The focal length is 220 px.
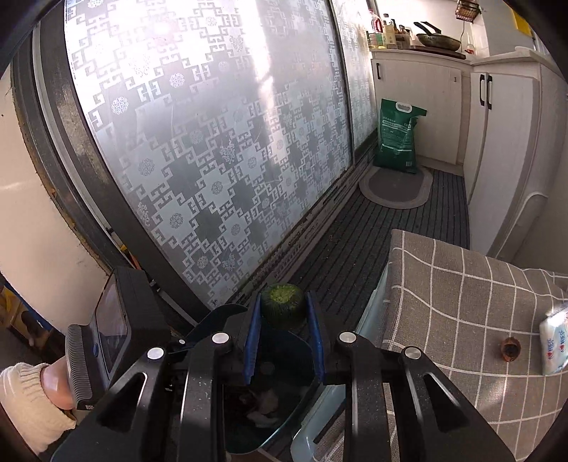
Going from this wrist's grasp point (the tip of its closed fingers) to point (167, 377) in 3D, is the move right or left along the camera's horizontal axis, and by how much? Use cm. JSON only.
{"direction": "left", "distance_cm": 4.3}

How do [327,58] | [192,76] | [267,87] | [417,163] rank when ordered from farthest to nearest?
[417,163] → [327,58] → [267,87] → [192,76]

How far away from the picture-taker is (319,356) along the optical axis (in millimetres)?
73

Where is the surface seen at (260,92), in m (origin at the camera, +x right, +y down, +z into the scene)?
(-0.055, -0.343, 0.426)

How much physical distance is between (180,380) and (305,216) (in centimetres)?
72.2

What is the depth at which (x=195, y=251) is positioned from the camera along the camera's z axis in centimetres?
43.1

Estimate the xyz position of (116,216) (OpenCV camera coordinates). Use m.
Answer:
(-0.263, -0.036, 0.268)

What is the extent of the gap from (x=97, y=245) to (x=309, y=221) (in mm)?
656

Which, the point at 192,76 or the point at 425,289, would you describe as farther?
the point at 192,76

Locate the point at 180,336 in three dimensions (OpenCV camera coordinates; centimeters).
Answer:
(-22.5, 21.3, 40.6)

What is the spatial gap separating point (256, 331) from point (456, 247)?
0.629ft

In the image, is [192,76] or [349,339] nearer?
[349,339]

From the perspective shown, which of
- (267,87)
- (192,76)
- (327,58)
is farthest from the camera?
(327,58)

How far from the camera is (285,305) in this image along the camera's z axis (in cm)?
11.1

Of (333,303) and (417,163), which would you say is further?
(417,163)

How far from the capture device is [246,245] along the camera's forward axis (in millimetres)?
557

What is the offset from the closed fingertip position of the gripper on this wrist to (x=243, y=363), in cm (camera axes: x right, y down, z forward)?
(-1.6, 0.9, -6.0)

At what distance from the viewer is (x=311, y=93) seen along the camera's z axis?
0.576 meters

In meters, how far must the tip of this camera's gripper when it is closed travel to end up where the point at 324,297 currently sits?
0.573

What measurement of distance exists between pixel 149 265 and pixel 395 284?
1.253 feet

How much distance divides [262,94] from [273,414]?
0.782 metres

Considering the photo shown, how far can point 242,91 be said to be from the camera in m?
0.389

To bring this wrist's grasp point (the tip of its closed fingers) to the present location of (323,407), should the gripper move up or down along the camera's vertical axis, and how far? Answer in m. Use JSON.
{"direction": "down", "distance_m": 0.089}

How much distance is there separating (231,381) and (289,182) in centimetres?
60.5

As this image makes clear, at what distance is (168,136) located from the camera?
0.305 metres

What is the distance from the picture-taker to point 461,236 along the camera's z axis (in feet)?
2.255

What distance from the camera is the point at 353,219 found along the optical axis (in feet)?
2.952
